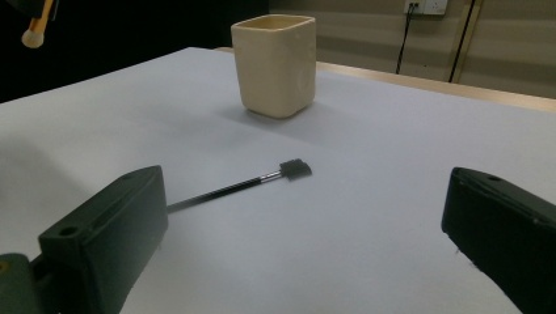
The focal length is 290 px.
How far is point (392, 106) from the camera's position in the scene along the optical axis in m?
0.377

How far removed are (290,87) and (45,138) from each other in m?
0.327

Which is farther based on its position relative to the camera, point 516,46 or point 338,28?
point 338,28

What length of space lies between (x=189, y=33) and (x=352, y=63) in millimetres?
900

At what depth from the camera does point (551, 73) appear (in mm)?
1149

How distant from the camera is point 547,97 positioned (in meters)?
1.190

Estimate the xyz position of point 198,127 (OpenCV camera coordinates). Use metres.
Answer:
(-0.101, -0.037, 0.366)

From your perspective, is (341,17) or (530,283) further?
(341,17)

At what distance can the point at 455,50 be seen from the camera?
4.221ft

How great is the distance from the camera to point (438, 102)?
0.377 meters

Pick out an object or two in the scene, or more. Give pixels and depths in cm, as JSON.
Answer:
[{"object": "cup", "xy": [276, 62], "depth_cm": 31.8}]

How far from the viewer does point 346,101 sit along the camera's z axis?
0.398m

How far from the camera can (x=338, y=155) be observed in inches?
11.66

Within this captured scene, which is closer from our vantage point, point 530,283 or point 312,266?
point 530,283

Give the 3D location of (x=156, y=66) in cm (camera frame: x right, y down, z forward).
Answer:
(-25.6, -19.1, 60.1)

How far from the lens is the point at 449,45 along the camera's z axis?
1290 mm

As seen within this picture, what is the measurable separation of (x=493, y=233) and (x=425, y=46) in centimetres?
152.7

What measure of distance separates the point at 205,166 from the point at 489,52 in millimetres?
1444
